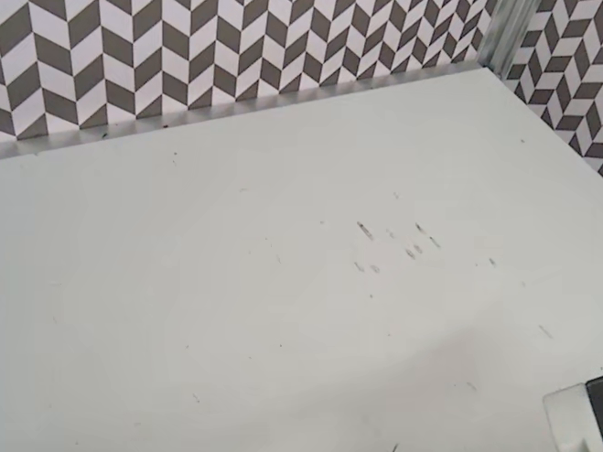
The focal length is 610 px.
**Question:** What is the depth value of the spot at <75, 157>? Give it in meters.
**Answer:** 0.516m.

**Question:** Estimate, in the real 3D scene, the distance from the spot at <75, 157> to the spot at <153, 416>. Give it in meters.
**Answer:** 0.230m

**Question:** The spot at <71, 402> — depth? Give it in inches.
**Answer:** That's 14.4in.

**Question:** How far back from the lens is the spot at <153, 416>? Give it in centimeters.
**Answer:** Estimated at 36.9cm.

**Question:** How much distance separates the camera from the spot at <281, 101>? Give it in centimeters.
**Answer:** 66.1cm.

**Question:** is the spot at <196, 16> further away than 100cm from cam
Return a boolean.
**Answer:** False

